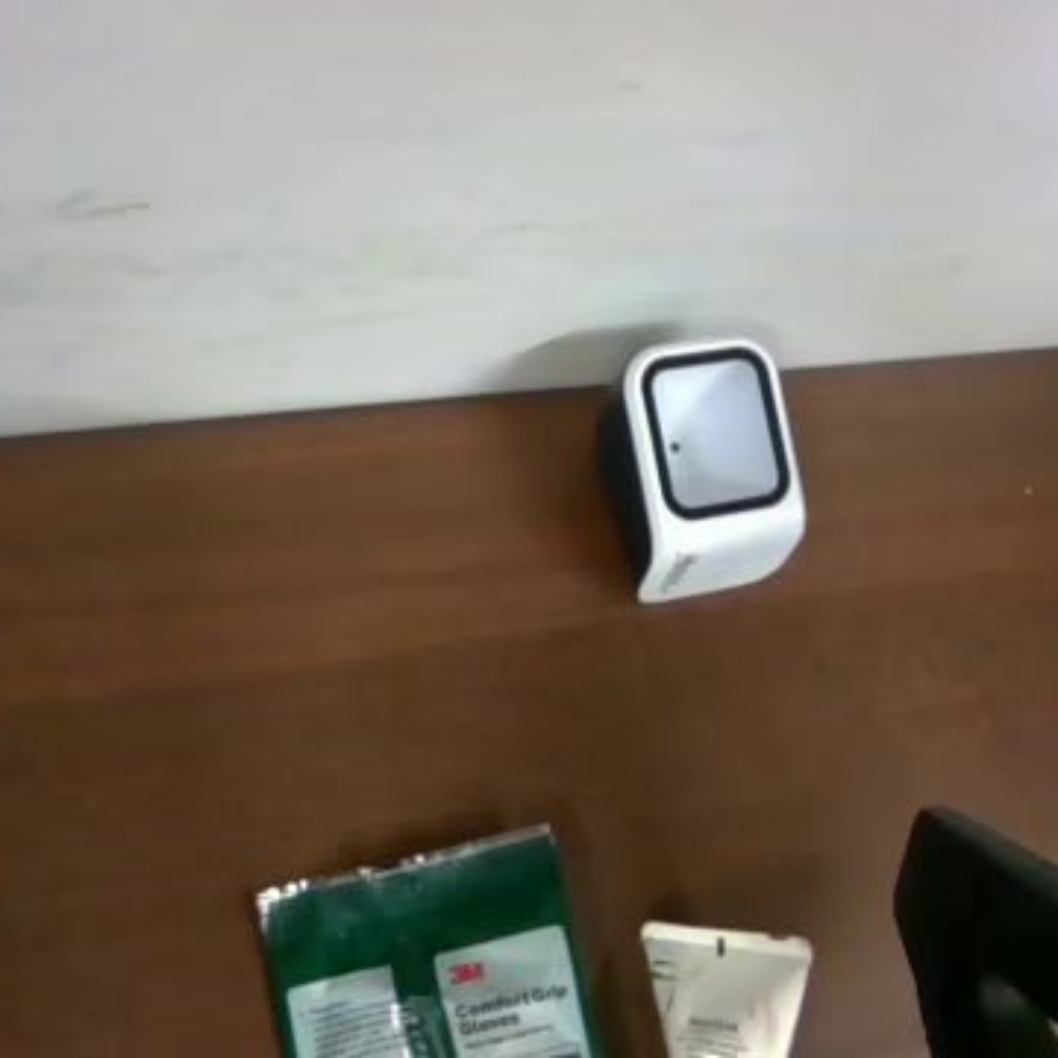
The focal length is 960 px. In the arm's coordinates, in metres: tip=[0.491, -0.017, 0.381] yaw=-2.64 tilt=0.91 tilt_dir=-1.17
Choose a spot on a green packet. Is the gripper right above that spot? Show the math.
Green packet: at (421, 950)
Spot straight below the gripper: (332, 959)
Error right in the image ≈ 0.041 m
Error up in the image ≈ 0.005 m
Image right, in the arm's axes = (cos(yaw), sin(yaw)) = (cos(-2.64), sin(-2.64)) = (-0.877, -0.481)
Image up, in the arm's axes = (-sin(yaw), cos(yaw)) = (0.481, -0.877)
Move = error right × image right + error up × image up = 0.041 × (-0.877, -0.481) + 0.005 × (0.481, -0.877) = (-0.034, -0.024) m
Target = tip + move = (0.491, -0.017) + (-0.034, -0.024) = (0.457, -0.041) m
Distance to move = √((-0.034)² + (-0.024)²) = 0.042 m
Lined up (within 0.02 m)? 0.042 ≥ 0.02, so no
